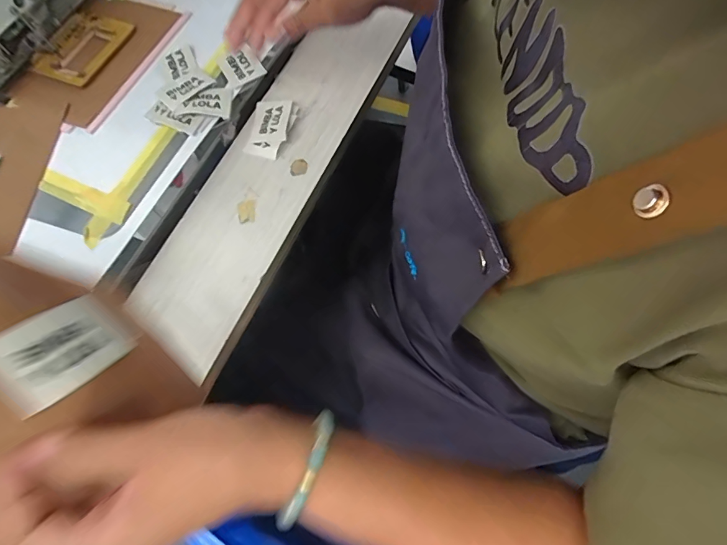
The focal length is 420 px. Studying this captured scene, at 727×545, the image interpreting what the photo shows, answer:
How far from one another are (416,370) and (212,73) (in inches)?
15.46

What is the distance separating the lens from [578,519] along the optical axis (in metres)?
0.23

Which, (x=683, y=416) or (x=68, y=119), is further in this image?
(x=68, y=119)

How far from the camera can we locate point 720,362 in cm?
12.2

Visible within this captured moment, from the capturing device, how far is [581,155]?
15.5 centimetres

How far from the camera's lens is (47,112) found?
1.651ft

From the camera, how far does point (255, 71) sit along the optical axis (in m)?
0.46

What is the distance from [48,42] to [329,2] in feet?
1.22

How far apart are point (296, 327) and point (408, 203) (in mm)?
370

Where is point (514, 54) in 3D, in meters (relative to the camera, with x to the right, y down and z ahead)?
(0.076, -0.109, 0.208)

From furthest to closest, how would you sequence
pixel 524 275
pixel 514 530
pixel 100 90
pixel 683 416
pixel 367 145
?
pixel 367 145 > pixel 100 90 > pixel 514 530 > pixel 524 275 > pixel 683 416

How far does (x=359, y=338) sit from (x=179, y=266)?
19.4cm

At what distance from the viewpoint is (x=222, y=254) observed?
39.8cm

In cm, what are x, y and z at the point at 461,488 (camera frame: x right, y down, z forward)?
(5.5, 12.1, 23.3)

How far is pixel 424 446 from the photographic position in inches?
15.81

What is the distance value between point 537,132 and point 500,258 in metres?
0.06

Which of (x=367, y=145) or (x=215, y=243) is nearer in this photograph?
(x=215, y=243)

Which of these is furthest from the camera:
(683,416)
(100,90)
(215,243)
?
(100,90)

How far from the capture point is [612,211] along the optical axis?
14.0 cm

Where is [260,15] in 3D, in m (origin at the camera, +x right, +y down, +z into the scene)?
(-0.091, -0.228, 0.369)

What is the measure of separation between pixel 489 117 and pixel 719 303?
141 mm

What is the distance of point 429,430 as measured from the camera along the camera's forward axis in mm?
404

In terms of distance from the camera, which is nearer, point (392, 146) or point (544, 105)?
point (544, 105)
